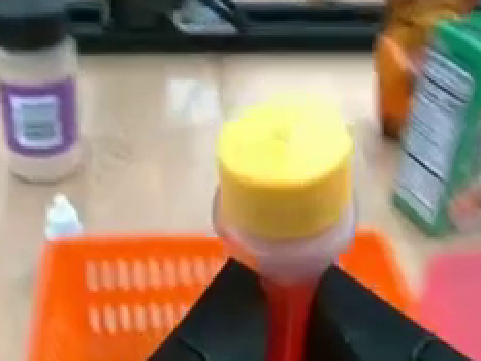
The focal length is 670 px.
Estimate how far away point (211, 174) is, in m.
0.439
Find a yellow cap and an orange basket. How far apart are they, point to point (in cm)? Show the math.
Yellow cap: pixel (285, 143), depth ≈ 8.3 cm
Orange basket: pixel (120, 285), depth ≈ 30.6 cm
Difference in the image plane ≈ 7.6 cm
Depth difference = 30.6 − 8.3 = 22.3 cm
Straight-line distance = √(difference in the image plane² + depth difference²) = √(7.6² + 22.3²) = 23.6 cm
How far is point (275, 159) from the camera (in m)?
0.081
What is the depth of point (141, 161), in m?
0.447
